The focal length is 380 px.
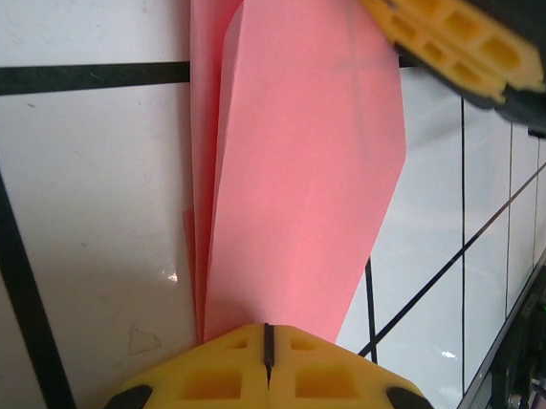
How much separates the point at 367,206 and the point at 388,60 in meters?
0.050

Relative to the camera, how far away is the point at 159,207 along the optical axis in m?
0.074

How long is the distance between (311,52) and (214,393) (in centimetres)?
8.3

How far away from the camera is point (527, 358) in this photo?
32.6 centimetres

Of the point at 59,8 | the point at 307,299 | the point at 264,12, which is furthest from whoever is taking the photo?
the point at 307,299

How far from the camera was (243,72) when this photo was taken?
81 mm

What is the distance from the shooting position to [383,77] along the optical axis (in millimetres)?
128

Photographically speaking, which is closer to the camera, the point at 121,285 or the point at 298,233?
the point at 121,285

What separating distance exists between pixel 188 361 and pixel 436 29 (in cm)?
10.1

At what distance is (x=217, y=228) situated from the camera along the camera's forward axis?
8.2 centimetres

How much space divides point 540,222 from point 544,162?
2.32 inches

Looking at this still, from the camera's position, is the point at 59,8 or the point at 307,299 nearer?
the point at 59,8

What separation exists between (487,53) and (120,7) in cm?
8.6

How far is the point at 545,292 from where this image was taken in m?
0.382

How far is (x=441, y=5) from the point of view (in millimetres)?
90

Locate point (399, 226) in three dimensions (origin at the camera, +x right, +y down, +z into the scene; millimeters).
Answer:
(50, 9, 150)

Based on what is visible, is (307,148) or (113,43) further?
(307,148)

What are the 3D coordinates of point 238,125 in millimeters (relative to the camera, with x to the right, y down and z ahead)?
(-8, -17, 82)

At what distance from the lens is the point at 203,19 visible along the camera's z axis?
76 millimetres

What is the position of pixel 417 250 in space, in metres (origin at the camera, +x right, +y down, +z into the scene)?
(0.063, 0.020, 0.166)

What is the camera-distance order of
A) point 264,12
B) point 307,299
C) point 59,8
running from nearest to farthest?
point 59,8 < point 264,12 < point 307,299

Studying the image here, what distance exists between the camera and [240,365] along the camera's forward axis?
0.071 metres
